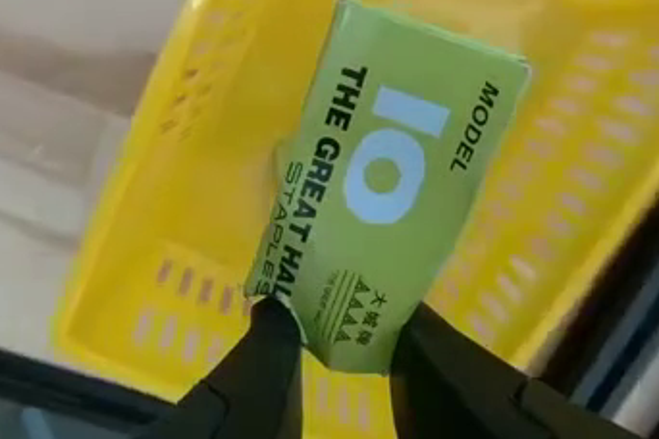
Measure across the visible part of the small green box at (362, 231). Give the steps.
True span: about 5.2 cm
Edges: (317, 355), (437, 29)
Span in pixels = sqrt((437 - 317)^2 + (355 - 29)^2) = 347 px
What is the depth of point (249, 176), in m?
0.21
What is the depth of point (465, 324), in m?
0.18
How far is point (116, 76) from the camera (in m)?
0.20
